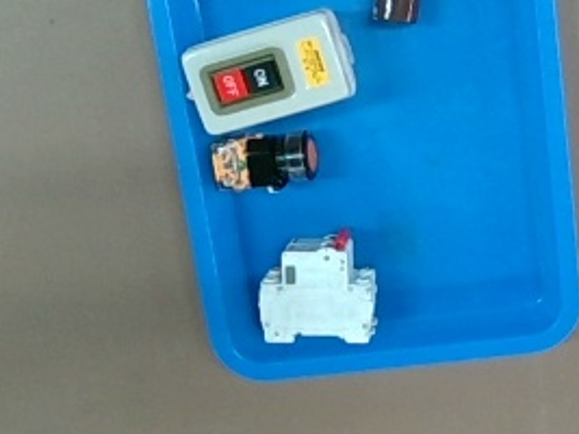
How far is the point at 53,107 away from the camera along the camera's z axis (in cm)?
62.4

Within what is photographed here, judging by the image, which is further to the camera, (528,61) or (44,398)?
(44,398)

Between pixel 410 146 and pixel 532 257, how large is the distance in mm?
119

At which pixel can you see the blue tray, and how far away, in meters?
[484,144], 0.574 meters

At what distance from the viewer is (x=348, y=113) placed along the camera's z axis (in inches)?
23.10

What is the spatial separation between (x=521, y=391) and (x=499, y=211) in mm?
142

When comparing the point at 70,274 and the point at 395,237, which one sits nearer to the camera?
the point at 395,237

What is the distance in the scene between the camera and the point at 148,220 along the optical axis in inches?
24.97

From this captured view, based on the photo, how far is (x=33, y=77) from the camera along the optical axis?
0.621m

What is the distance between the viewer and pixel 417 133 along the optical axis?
1.906 ft

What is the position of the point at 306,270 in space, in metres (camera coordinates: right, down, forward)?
(0.013, 0.036, 0.583)

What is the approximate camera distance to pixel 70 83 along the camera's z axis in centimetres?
61.7

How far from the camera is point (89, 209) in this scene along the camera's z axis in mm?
639

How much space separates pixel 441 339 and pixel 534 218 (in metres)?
0.109

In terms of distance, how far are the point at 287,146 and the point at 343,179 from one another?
0.167ft

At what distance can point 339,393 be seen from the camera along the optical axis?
2.117 ft

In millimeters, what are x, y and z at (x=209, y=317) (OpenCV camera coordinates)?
(-54, 70, 615)

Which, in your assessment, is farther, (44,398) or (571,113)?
(44,398)
